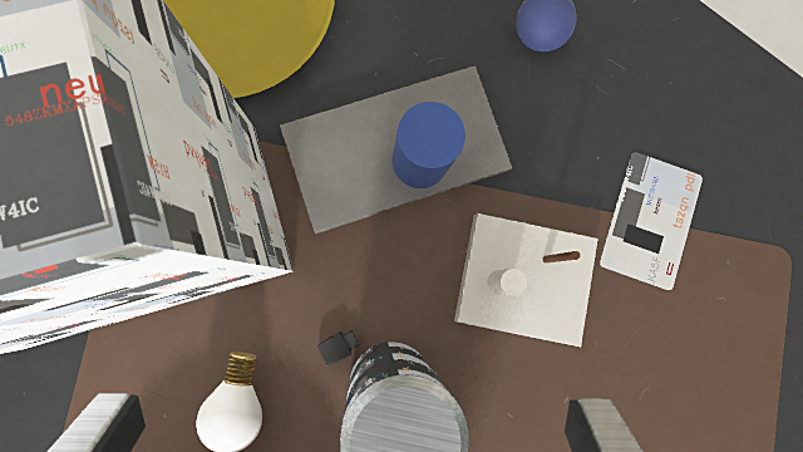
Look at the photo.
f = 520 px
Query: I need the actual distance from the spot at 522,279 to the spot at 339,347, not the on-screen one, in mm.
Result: 123
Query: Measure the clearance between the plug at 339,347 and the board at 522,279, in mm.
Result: 65
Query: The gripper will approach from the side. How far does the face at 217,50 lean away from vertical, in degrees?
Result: 90
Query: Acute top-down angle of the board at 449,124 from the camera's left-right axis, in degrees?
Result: 19
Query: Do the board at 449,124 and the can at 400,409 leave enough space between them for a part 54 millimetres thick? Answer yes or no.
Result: Yes.
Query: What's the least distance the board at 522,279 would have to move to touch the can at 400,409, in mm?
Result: 32
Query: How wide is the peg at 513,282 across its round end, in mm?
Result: 16
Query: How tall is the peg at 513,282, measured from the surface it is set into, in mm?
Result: 34
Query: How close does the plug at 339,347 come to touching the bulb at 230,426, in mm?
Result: 37
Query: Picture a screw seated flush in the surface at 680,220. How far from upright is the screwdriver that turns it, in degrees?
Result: 0
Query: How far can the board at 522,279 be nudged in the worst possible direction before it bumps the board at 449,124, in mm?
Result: 22
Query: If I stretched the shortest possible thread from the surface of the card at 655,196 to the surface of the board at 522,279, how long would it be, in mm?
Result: 9
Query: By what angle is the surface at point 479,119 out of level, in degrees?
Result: 0
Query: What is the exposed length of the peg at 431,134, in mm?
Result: 62
